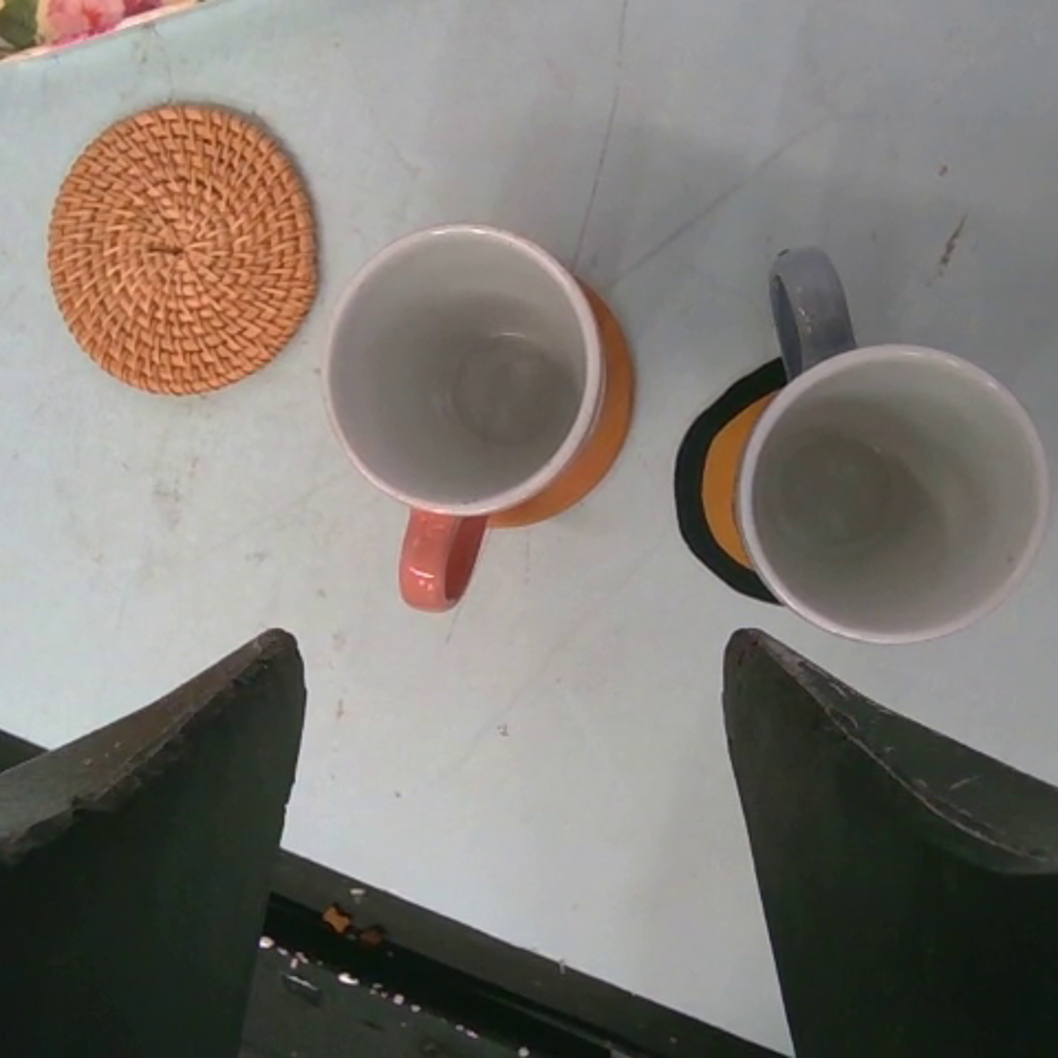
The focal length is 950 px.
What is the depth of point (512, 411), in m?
0.312
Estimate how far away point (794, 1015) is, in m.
0.111
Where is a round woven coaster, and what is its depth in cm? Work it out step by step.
Pixel: (184, 225)
Edges: (182, 106), (182, 393)
Apparent span = 393 - 106 = 287 px
True span ≈ 9.8 cm
Distance = focal length × true span / apparent span = 950 × 9.8 / 287 = 32.4 cm
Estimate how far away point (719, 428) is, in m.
0.310
